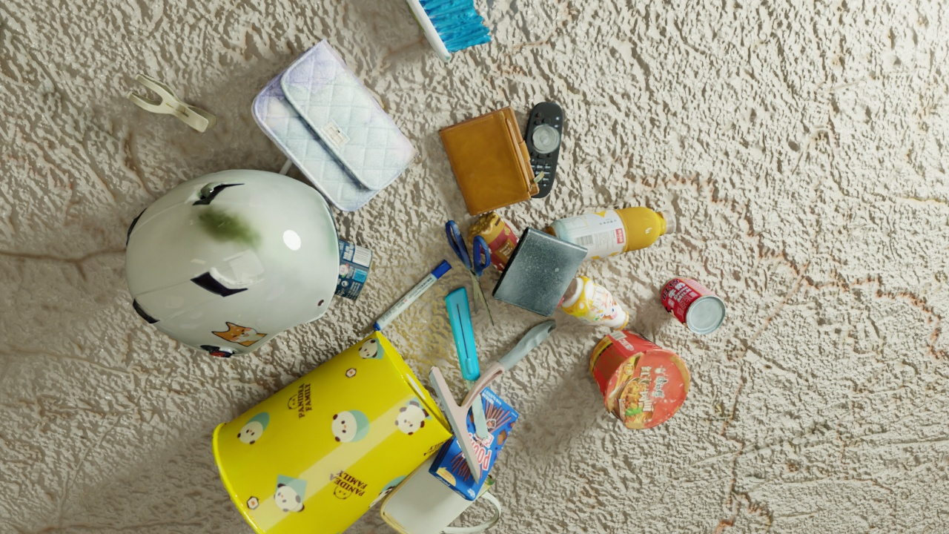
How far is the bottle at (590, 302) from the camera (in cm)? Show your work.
Edge pixels: (567, 289), (628, 322)
Real size parallel to the image plane ≈ 10.5 cm
Size in the image = √((628 - 567)² + (322 - 289)²) = 69 px
Focal length ≈ 680 px
Depth = focal length × real size / size in the image = 680 × 10.5 / 69 = 103.5 cm
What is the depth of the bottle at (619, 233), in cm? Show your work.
Edge pixels: (550, 234), (673, 213)
Real size parallel to the image plane ≈ 18.4 cm
Size in the image = √((673 - 550)² + (234 - 213)²) = 125 px
Depth = focal length × real size / size in the image = 680 × 18.4 / 125 = 100.1 cm
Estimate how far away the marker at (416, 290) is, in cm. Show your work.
Edge pixels: (374, 329), (448, 263)
Real size parallel to the image plane ≈ 14.6 cm
Size in the image = √((448 - 374)² + (329 - 263)²) = 99 px
Depth = focal length × real size / size in the image = 680 × 14.6 / 99 = 100.3 cm
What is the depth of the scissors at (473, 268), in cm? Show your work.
Edge pixels: (453, 220), (492, 324)
Real size parallel to the image plane ≈ 15.9 cm
Size in the image = √((492 - 453)² + (324 - 220)²) = 111 px
Depth = focal length × real size / size in the image = 680 × 15.9 / 111 = 97.4 cm
